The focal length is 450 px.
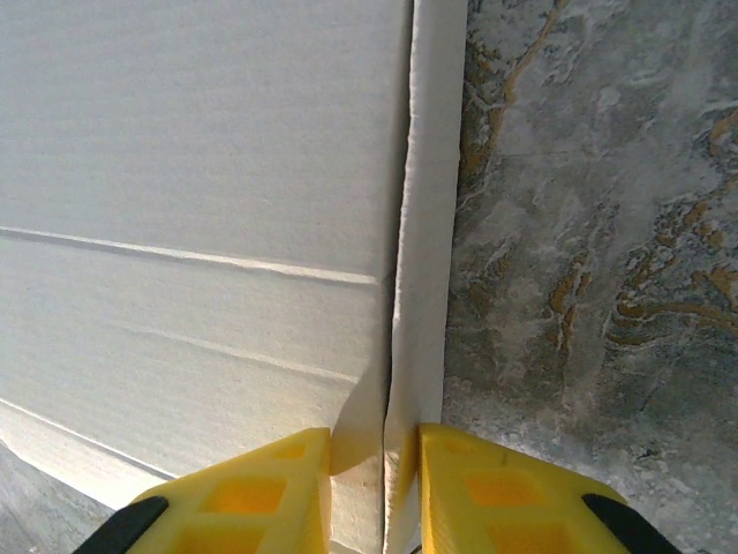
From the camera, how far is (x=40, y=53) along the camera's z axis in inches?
4.92

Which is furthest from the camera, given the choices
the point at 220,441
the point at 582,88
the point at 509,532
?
the point at 220,441

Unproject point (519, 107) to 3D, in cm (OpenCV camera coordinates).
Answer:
(3.0, -3.4, 9.0)

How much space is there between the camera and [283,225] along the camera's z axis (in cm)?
9.2

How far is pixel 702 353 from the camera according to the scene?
8.4 cm

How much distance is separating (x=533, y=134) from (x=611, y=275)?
1.26 inches

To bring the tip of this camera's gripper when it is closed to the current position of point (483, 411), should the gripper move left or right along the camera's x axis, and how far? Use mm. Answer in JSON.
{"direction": "right", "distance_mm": 26}

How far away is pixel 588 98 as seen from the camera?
84 mm

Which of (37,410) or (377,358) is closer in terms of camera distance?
(377,358)

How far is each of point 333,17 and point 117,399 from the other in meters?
0.117

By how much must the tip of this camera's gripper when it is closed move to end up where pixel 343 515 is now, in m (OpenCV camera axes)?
(-0.007, 0.016, 0.003)

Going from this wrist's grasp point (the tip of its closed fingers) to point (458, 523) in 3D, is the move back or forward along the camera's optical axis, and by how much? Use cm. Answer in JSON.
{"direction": "back", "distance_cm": 3.6}

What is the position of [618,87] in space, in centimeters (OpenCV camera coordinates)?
(4.5, -3.5, 8.2)

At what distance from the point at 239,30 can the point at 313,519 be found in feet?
0.308

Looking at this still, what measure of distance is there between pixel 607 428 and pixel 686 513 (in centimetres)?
2.2

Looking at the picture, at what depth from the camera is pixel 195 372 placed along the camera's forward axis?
0.367 ft

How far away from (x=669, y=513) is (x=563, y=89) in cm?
8.9

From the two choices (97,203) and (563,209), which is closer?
(563,209)

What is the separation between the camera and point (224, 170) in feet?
0.326

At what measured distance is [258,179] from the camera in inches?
3.73

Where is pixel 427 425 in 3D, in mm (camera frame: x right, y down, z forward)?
(11, 29, 89)

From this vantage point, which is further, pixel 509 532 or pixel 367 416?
pixel 367 416

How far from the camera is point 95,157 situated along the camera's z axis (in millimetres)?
120

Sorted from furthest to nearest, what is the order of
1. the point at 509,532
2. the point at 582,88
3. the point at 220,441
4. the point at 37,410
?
the point at 37,410 > the point at 220,441 > the point at 582,88 > the point at 509,532

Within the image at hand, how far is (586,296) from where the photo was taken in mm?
91

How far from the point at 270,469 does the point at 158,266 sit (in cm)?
6.5

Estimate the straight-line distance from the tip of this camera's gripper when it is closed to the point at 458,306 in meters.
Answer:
0.037
